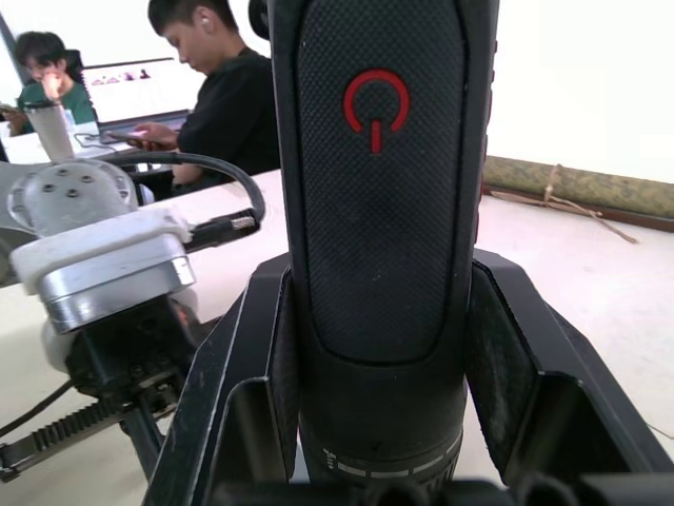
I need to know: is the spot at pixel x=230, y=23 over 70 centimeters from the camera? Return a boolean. true
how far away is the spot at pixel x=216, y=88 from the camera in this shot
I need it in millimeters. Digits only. 1005
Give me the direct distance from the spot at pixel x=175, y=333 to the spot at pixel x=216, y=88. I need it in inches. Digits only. 38.2
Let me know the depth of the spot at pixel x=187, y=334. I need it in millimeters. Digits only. 168
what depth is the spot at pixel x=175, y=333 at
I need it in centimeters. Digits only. 16.5
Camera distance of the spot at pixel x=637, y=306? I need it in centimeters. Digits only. 34.5
